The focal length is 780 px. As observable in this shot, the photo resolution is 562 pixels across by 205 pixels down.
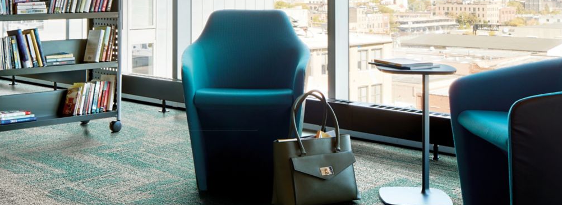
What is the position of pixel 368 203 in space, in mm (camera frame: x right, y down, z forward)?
(377, 438, 3467)

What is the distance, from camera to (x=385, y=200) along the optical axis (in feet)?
11.3

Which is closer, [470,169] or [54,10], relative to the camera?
[470,169]

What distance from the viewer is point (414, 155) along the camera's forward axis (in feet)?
14.8

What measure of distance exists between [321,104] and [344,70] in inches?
10.6

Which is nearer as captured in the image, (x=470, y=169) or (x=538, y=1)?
(x=470, y=169)

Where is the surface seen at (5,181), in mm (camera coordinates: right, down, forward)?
(-1315, 380, 3653)

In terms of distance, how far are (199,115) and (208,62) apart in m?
0.52

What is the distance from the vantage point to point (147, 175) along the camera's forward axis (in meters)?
3.86

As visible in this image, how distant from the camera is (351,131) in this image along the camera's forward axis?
16.4 feet

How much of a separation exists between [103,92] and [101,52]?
0.86 feet

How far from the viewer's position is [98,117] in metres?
5.01

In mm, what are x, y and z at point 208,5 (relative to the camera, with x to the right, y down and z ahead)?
(-606, -809, 6494)

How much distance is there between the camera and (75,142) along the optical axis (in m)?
4.66

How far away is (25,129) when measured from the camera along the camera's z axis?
200 inches

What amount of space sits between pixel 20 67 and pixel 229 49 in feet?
4.89

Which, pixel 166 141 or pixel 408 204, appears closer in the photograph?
pixel 408 204

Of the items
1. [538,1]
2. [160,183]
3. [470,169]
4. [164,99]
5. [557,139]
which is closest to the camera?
[557,139]

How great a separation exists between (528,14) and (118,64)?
2.52m

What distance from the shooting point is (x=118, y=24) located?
5.09m

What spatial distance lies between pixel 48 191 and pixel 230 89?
39.7 inches

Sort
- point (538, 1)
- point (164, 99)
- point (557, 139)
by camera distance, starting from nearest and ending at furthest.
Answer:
point (557, 139) → point (538, 1) → point (164, 99)

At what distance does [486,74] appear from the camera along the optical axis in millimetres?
3195
